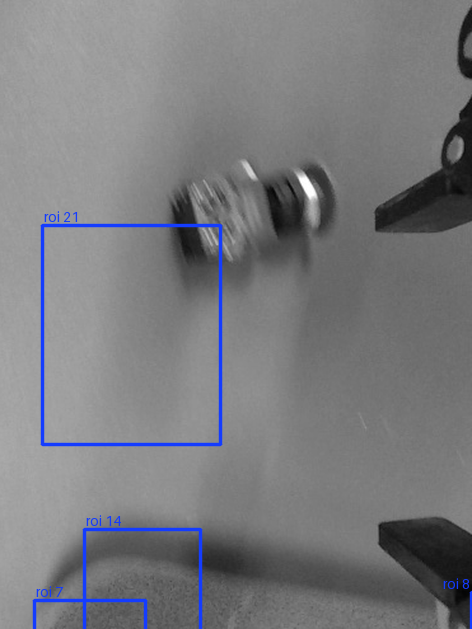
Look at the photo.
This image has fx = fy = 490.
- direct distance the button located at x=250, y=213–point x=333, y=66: 0.12m.
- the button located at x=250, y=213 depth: 0.24m.
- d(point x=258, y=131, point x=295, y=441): 0.17m.
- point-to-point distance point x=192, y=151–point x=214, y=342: 0.10m.
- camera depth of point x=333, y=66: 0.30m.
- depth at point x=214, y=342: 0.26m.
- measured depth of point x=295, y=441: 0.28m.
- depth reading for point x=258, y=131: 0.28m.
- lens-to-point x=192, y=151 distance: 0.26m.
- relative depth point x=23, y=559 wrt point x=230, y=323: -0.05m.
